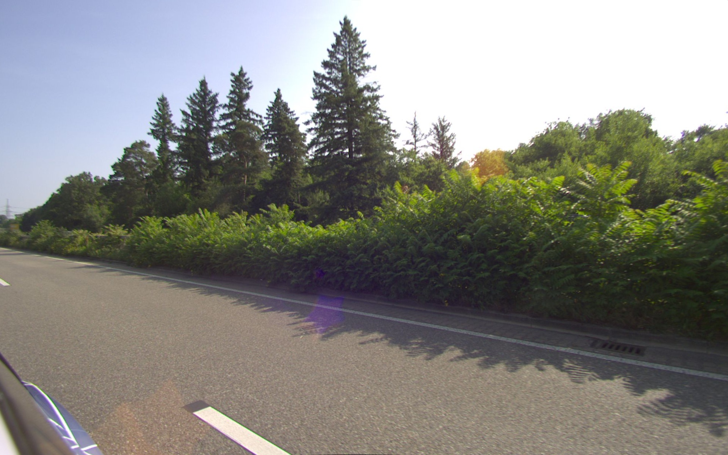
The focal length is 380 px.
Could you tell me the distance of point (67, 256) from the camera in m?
25.2

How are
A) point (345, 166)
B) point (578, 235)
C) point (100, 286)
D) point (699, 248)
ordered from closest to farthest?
point (699, 248) → point (578, 235) → point (100, 286) → point (345, 166)

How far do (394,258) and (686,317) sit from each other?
4.42 meters

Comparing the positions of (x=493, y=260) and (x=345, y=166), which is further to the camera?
(x=345, y=166)

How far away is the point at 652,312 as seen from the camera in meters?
5.15

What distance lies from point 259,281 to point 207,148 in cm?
6379

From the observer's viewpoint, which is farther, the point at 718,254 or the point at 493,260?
the point at 493,260

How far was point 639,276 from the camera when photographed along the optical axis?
506 cm

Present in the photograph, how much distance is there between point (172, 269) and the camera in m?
14.4

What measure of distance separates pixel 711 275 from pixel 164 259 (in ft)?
52.4

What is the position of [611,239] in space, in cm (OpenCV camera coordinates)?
(390, 20, 581)

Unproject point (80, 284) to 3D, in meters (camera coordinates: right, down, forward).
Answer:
(-8.26, 1.69, 11.26)

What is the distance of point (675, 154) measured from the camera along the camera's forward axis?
1133 inches

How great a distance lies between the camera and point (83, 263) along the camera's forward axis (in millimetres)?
20070

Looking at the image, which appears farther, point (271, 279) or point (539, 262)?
point (271, 279)

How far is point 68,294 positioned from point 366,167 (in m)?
34.1

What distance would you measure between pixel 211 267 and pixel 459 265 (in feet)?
27.7

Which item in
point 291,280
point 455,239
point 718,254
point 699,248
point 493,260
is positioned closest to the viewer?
point 718,254

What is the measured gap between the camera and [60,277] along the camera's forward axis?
13.4m

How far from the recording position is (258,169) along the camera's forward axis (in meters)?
58.6

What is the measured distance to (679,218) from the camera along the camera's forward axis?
4.96 meters

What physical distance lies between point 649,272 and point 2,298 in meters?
13.0

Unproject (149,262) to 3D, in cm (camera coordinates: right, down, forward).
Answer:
(-862, 144, 1560)
